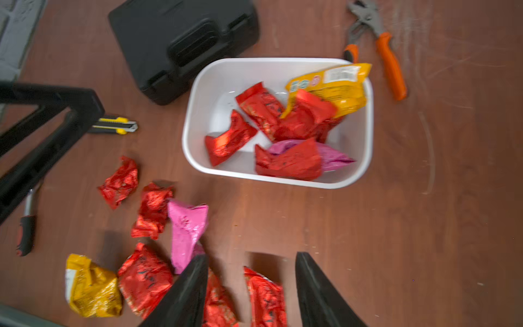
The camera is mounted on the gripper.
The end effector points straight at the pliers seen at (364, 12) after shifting 19.5 cm to the right and 16.3 cm up.
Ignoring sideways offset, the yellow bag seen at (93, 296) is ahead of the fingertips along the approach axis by 8.8 cm.
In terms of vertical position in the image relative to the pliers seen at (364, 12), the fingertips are further down.
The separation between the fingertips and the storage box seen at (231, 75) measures 27.3 cm.
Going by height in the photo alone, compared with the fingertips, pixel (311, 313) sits lower.
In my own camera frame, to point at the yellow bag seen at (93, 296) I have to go down.
